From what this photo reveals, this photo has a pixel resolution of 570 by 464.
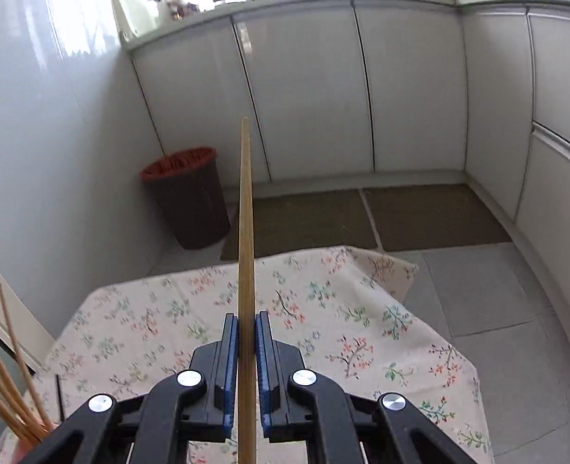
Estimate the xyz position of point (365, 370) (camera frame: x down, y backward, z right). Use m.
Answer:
(0.146, -0.277, 0.091)

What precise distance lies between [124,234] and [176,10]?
1220mm

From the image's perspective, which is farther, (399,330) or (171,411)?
(399,330)

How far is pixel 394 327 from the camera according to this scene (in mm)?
311

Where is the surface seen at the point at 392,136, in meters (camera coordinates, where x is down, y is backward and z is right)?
(-0.349, -0.963, 0.398)

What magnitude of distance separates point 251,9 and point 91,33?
519mm

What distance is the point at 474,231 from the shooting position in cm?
81.6

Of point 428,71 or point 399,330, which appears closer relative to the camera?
point 399,330

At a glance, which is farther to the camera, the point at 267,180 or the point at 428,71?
the point at 267,180

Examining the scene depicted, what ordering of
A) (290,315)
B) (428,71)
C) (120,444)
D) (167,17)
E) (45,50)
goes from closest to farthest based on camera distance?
(120,444) → (290,315) → (45,50) → (428,71) → (167,17)

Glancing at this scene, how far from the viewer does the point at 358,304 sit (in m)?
0.345

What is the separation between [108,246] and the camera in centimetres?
70.8

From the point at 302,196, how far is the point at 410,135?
1.596 feet

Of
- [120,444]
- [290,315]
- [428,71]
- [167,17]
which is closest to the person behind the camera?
[120,444]

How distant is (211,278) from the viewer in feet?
1.368

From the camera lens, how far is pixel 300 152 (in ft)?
3.374

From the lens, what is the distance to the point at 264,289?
0.386m

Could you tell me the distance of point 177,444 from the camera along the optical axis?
0.050 meters

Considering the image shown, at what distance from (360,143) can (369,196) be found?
206 millimetres

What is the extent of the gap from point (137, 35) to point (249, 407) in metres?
1.201

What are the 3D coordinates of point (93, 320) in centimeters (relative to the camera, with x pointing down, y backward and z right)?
(14.5, -38.6, -31.7)

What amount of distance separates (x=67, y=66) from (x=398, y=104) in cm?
104.4

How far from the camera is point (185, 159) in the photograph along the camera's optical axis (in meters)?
0.990
